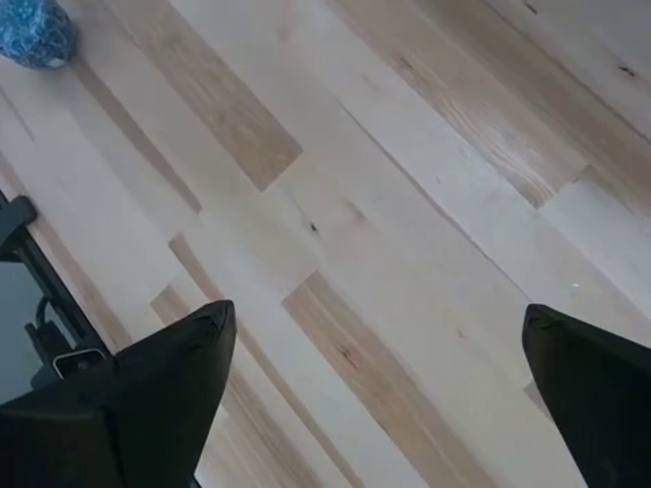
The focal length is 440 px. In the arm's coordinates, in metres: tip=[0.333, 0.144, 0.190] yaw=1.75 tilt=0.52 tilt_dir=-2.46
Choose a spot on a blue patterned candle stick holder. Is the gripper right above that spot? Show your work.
Blue patterned candle stick holder: at (30, 27)
Spot straight below the gripper: (435, 299)
Gap right in the picture: about -0.321 m
Gap up in the picture: about 0.222 m
Picture right, in the arm's axes = (cos(yaw), sin(yaw)) = (cos(1.75), sin(1.75)) = (-0.178, 0.984)
Picture up, in the arm's axes = (-sin(yaw), cos(yaw)) = (-0.984, -0.178)
Move = gap right * picture right + gap up * picture up = -0.321 * (-0.178, 0.984) + 0.222 * (-0.984, -0.178) = (-0.161, -0.355) m
Target = tip + move = (0.333, 0.144) + (-0.161, -0.355) = (0.172, -0.211) m
Distance to move = sqrt((-0.161)^2 + (-0.355)^2) = 0.390 m
Lined up (within 0.02 m)? 0.390 >= 0.02, so no
